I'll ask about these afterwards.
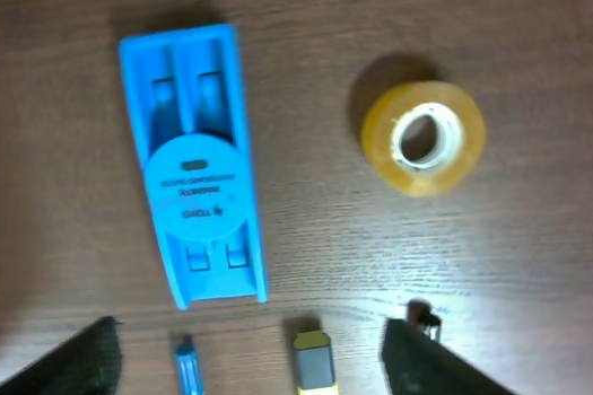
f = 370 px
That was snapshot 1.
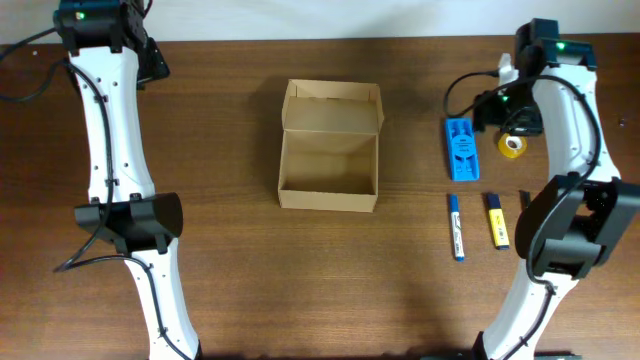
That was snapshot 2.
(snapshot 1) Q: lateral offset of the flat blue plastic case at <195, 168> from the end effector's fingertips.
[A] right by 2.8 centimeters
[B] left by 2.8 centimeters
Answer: B
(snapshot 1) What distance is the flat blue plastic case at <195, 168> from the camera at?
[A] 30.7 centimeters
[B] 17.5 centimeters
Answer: B
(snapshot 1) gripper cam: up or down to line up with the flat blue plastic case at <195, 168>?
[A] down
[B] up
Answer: B
